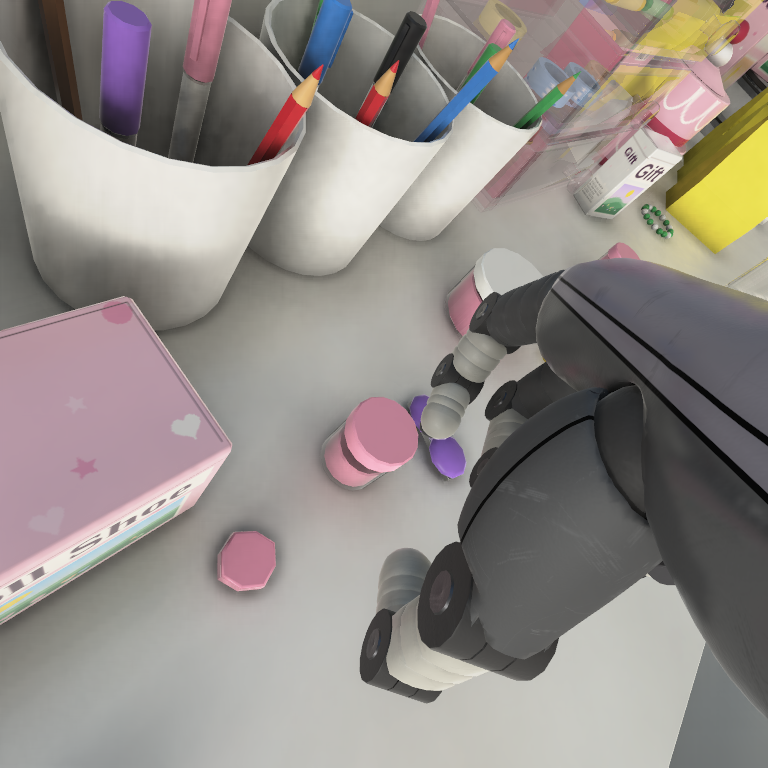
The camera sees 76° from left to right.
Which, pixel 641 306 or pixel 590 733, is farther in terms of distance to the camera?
pixel 590 733

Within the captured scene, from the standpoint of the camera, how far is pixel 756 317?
6.4cm

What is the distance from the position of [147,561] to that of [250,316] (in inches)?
5.67

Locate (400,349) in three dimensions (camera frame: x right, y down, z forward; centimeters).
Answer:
(1.1, -2.4, 33.9)

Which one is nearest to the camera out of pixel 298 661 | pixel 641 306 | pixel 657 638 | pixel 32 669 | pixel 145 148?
pixel 641 306

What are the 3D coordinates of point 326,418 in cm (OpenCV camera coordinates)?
(-3.3, 2.0, 28.4)

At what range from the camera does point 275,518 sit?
0.796 ft

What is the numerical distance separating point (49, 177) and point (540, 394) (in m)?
0.187

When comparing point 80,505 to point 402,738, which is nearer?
point 80,505

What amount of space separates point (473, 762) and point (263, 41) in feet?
1.185

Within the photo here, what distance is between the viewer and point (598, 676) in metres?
0.292

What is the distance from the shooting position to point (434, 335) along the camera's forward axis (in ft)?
1.190

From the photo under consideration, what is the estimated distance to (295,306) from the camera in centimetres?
31.1

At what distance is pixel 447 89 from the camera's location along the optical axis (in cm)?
30.0

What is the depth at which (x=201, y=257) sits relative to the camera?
0.706 feet

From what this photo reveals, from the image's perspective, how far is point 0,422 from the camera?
0.461 ft

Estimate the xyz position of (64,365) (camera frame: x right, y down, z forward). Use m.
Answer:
(-0.102, -0.006, 0.156)

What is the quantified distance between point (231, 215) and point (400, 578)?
0.153 m

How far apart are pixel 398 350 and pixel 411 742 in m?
0.219

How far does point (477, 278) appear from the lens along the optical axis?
35.0 centimetres

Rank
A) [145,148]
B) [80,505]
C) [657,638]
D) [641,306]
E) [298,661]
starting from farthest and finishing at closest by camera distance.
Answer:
[657,638] > [145,148] > [298,661] > [80,505] > [641,306]

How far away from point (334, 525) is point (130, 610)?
0.098 meters

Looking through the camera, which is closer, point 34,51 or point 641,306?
point 641,306
